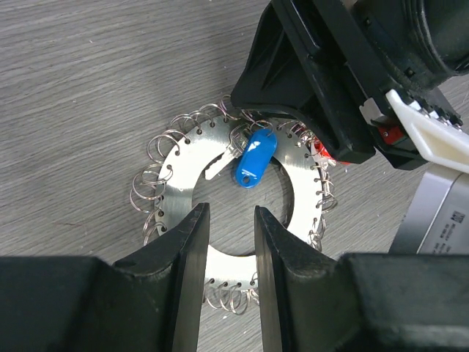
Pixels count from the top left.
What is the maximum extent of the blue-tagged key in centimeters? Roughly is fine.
5 centimeters.

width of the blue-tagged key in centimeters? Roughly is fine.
2 centimeters.

